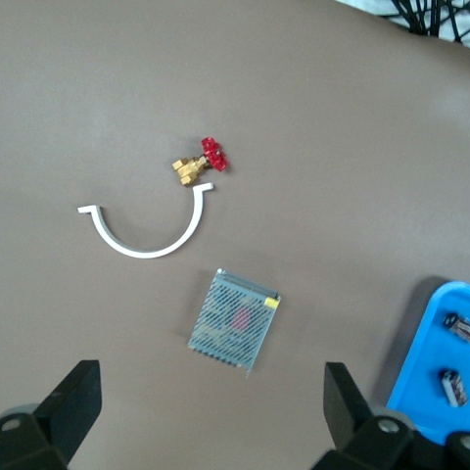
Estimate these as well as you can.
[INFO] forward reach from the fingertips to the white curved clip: 39.4cm.
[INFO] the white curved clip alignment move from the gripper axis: 20.5cm left / 7.0cm up.
